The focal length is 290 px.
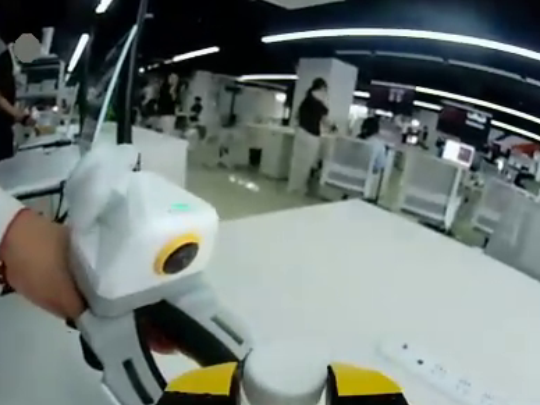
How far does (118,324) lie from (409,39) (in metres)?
5.309

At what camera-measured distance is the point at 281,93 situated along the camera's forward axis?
5.303 m

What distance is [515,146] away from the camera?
392.6 cm

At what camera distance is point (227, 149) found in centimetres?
486.1

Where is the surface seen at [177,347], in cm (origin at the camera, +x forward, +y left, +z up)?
(17.1, 6.2, -9.4)

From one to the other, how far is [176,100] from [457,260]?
5.237m

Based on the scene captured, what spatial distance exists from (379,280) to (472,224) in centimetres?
244.0

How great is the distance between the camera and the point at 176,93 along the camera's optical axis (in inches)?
195.07

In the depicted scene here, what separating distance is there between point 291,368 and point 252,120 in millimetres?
5256

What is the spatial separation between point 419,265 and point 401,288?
0.458 feet

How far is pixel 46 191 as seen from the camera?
0.363 m

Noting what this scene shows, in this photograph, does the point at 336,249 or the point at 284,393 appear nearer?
the point at 284,393

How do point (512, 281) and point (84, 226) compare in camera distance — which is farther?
point (512, 281)

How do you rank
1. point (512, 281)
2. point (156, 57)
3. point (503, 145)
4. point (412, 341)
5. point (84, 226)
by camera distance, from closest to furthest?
point (84, 226)
point (412, 341)
point (512, 281)
point (503, 145)
point (156, 57)

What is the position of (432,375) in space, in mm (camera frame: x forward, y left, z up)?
(282, -205, -212)

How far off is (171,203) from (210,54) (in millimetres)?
5884

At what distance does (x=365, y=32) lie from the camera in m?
3.721

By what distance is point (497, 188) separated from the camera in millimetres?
2131

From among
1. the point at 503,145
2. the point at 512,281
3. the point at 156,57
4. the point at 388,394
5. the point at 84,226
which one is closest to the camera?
the point at 388,394

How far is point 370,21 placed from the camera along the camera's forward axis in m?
3.493

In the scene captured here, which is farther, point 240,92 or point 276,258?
point 240,92

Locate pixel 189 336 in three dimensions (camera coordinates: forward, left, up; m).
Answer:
(0.166, 0.051, -0.083)

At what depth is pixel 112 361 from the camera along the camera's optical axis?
0.393 feet
